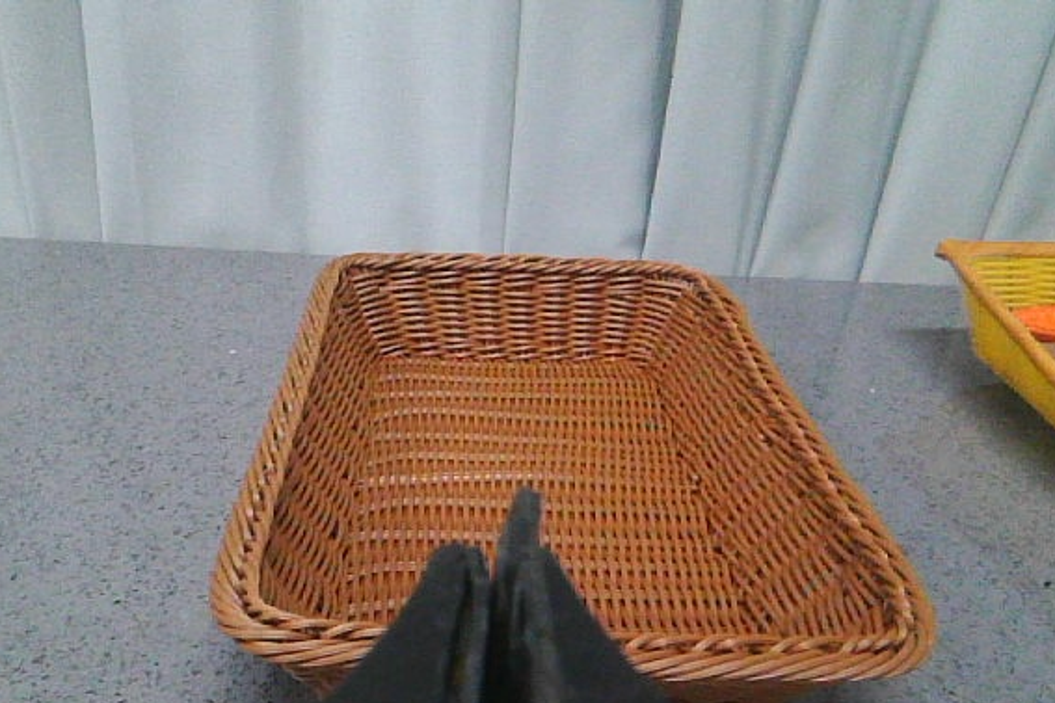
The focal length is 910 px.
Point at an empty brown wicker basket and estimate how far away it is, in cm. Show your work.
Position in the image: (287, 456)
Edges: (253, 459), (868, 502)
Apparent span = sqrt((868 - 253)**2 + (502 - 459)**2) = 617 px
True span ~ 24.2 cm
Distance from the camera = focal length * true span / apparent span = 910 * 24.2 / 617 = 35.7 cm
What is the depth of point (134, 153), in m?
0.686
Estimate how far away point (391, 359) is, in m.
0.562
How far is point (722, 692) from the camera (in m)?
0.307
